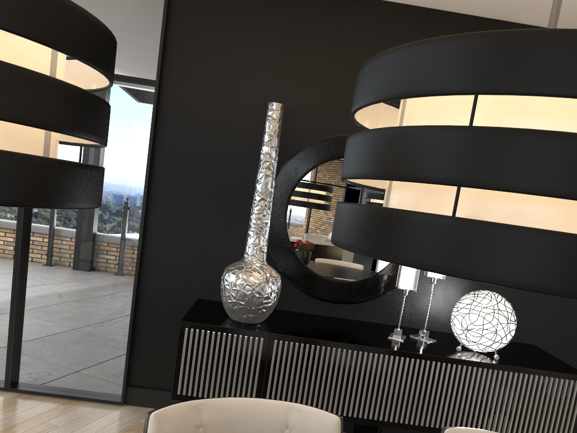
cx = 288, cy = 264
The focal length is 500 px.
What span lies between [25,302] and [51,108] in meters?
2.93

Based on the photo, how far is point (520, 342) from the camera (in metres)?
3.30

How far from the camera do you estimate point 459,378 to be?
2.69 meters

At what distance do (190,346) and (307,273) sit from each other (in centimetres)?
92

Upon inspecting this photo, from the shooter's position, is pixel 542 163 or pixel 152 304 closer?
pixel 542 163

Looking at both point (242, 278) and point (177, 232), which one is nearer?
point (242, 278)

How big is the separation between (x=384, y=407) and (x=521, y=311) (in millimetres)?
1257

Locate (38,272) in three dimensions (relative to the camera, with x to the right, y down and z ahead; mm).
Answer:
(-1577, 49, 3140)

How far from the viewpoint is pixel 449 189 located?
621 millimetres

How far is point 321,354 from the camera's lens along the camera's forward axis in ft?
8.69

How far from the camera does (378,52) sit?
9.94ft

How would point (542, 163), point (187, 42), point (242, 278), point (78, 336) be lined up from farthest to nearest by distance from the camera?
point (78, 336)
point (187, 42)
point (242, 278)
point (542, 163)

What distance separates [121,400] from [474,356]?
219 cm

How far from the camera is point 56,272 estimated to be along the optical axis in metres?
3.14

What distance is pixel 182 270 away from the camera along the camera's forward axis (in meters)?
3.17

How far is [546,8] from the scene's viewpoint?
2788mm

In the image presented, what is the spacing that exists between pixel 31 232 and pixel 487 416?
9.56ft

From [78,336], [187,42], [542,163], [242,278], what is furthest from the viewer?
[78,336]

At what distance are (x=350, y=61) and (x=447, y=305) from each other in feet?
5.45

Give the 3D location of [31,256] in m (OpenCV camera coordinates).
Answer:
(-1.62, -0.05, 3.12)

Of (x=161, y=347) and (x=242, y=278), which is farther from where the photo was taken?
(x=161, y=347)

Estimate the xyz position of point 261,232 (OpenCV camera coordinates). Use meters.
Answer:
(-0.15, -0.17, 2.73)

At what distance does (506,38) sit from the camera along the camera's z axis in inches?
20.0
